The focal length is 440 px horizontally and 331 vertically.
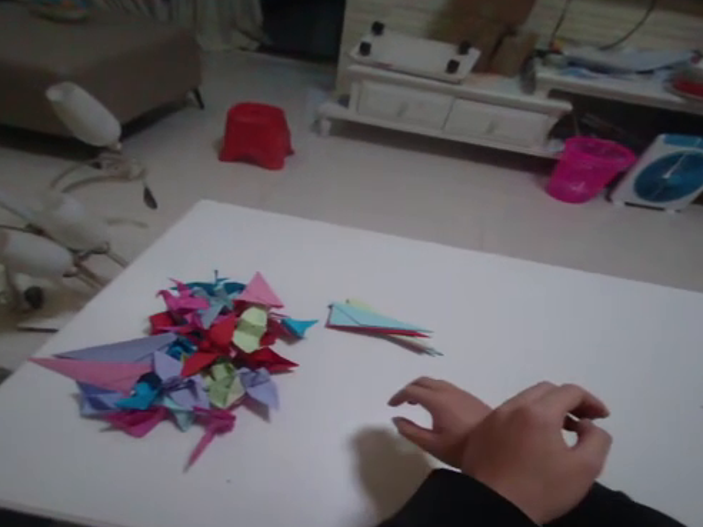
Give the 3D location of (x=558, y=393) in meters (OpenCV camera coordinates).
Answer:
(0.136, 0.113, 0.275)

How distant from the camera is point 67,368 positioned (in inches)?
19.35

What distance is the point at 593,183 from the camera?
6.472 ft

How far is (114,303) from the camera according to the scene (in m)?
0.59

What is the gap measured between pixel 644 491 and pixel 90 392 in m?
0.66

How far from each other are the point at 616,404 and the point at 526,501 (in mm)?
443

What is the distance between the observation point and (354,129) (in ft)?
7.39

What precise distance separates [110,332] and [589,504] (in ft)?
1.82

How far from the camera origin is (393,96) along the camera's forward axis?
1919 millimetres

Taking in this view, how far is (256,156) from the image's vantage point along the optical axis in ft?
5.76

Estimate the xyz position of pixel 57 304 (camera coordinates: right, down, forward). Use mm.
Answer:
(-746, 144, 1104)

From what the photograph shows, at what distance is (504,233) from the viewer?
1.62 meters

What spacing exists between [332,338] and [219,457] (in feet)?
0.79

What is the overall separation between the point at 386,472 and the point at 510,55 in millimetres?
2109

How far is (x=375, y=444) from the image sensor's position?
45.1cm

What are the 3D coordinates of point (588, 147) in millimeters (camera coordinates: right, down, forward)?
(950, -578, 1973)

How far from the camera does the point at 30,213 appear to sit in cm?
90.9

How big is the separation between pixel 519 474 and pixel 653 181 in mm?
2114
